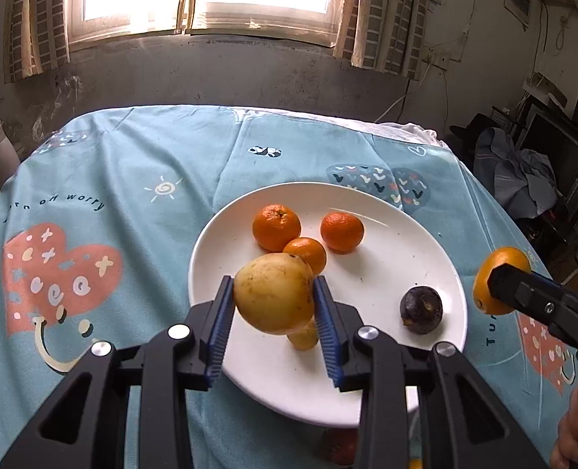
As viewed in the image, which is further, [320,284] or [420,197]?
[420,197]

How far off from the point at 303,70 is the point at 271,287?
99.1 centimetres

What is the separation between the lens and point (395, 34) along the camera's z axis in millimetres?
648

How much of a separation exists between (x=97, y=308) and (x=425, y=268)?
327mm

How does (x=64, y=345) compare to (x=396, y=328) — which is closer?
(x=64, y=345)

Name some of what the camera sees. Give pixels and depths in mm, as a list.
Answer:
- light blue printed cloth (121,166): 299 mm
- yellow pear (268,304): 108 mm
- dark purple fruit (421,310): 208 mm
- white plate (385,282): 256 mm
- small yellow fruit (304,337): 182 mm

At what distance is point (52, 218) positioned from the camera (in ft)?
0.718

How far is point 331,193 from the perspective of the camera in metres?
0.313

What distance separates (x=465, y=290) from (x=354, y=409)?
7.88 inches

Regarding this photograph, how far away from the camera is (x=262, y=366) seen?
17.6 centimetres

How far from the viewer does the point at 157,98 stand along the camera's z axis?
82.7 cm

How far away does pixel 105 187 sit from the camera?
0.258 m

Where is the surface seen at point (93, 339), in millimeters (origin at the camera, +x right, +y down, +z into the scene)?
(-155, 90, 159)

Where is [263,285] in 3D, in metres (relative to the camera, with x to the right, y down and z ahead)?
(-0.010, 0.022, 0.110)

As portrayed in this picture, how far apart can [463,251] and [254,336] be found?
28.5cm

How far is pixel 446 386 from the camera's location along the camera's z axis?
54 mm

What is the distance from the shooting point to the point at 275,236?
243 mm

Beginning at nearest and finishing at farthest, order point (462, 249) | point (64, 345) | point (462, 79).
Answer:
point (64, 345) < point (462, 249) < point (462, 79)
